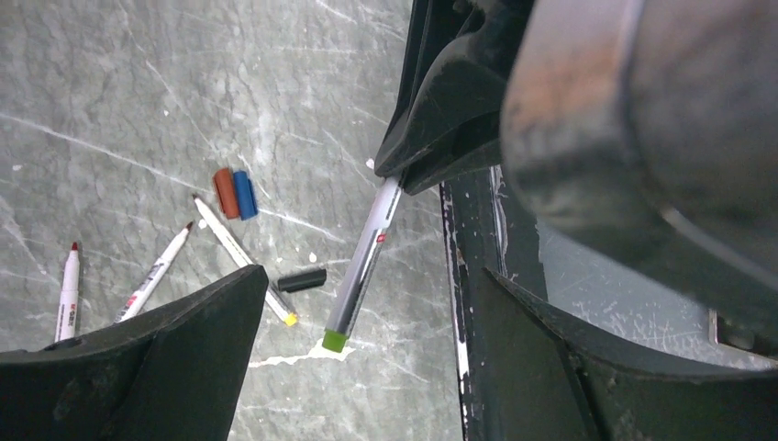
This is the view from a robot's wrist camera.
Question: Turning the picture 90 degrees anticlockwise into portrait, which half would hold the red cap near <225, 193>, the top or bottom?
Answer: Bottom

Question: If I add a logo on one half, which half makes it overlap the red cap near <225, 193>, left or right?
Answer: Left

